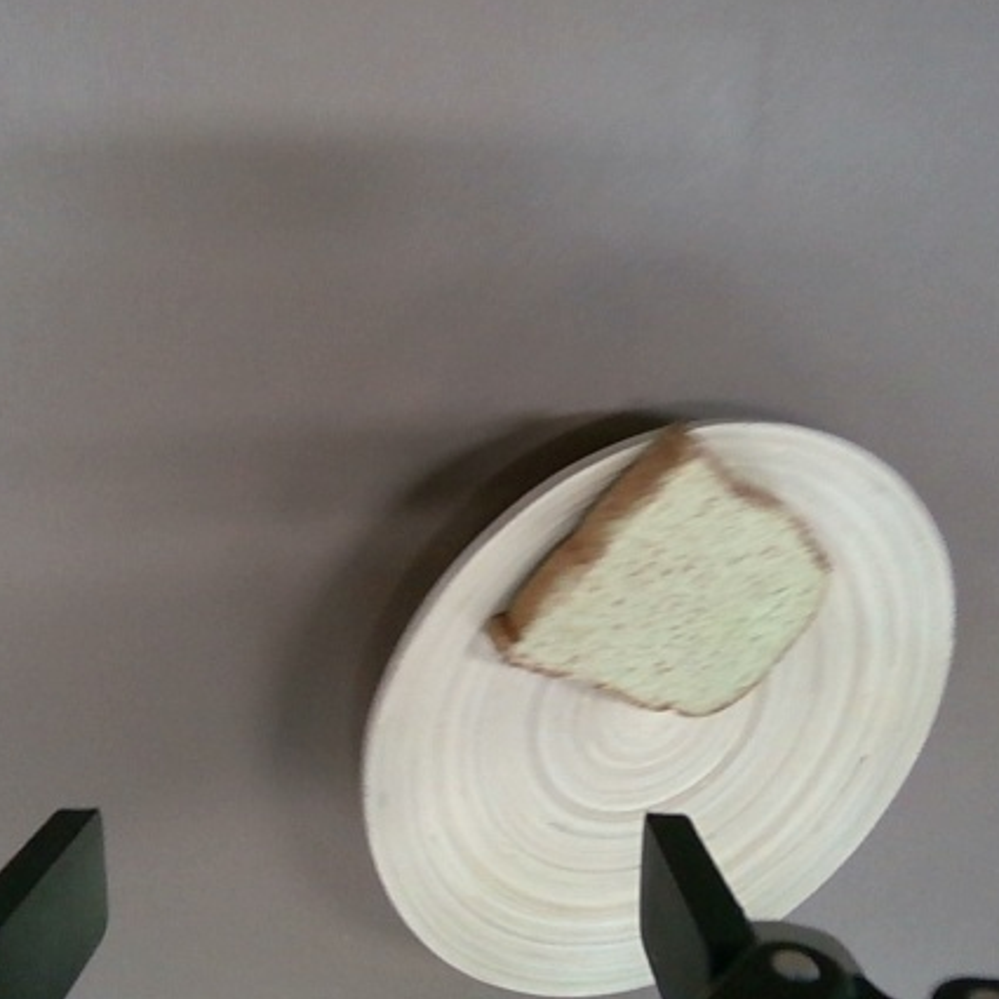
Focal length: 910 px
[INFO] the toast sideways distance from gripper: Right 111 millimeters
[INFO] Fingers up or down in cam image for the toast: Up
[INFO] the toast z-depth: 383 millimeters
